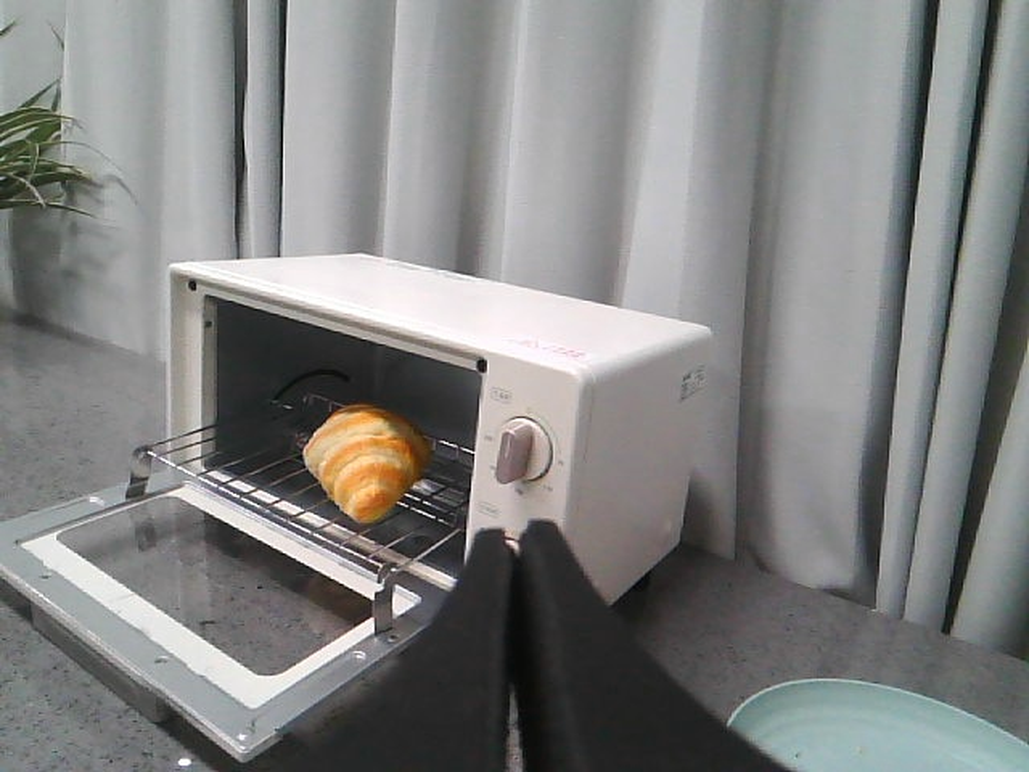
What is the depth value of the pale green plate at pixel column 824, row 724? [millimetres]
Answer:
468
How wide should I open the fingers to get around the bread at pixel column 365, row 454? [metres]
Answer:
0.073
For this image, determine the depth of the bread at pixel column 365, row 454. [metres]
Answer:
0.510
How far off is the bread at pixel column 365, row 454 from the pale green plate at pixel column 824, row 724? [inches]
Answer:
12.7
